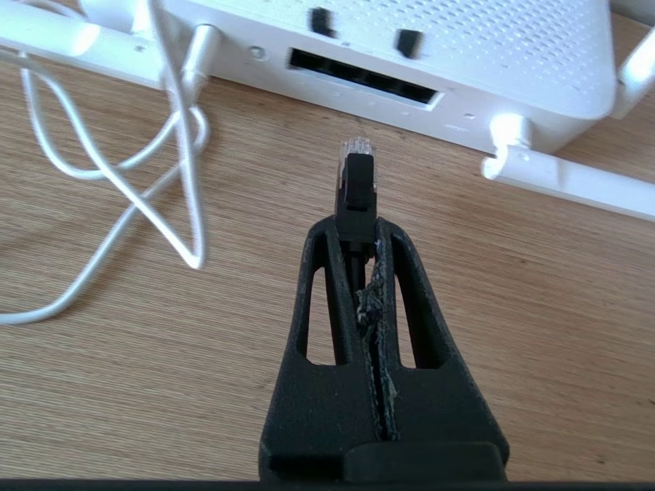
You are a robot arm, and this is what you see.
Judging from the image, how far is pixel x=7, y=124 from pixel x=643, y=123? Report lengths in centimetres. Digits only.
28.3
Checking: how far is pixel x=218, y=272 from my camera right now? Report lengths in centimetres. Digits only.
15.5
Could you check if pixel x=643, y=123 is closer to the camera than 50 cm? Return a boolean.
True
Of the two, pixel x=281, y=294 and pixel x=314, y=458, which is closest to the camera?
pixel x=314, y=458
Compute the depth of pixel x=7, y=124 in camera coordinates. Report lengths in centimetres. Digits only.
15.7
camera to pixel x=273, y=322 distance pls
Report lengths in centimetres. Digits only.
15.3
